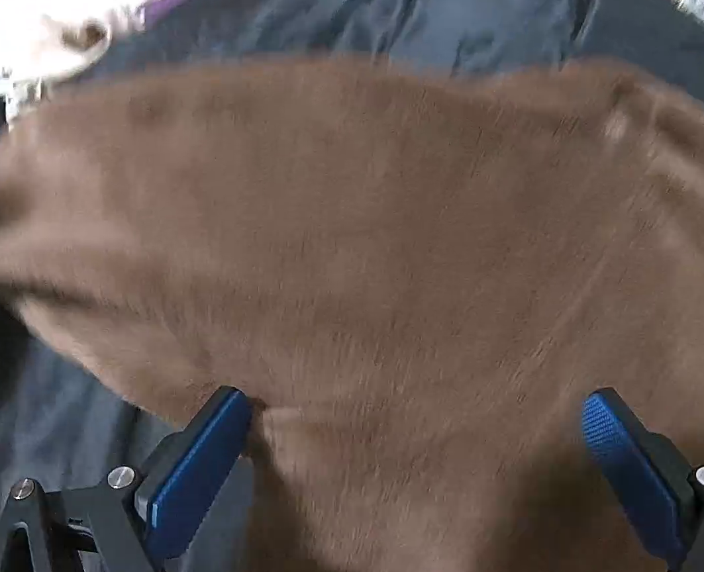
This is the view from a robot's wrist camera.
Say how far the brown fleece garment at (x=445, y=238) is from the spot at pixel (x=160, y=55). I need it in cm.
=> 19.3 cm
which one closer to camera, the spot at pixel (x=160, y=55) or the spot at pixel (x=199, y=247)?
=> the spot at pixel (x=199, y=247)
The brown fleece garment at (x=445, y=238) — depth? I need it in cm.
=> 13.5 cm
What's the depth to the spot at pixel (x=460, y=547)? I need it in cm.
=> 10.1 cm
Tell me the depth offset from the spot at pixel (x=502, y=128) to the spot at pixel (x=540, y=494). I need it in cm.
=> -4.4 cm
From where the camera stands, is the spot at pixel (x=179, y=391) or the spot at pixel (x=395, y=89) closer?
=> the spot at pixel (x=179, y=391)
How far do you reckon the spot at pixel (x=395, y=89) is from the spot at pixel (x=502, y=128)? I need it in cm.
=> 4.8 cm
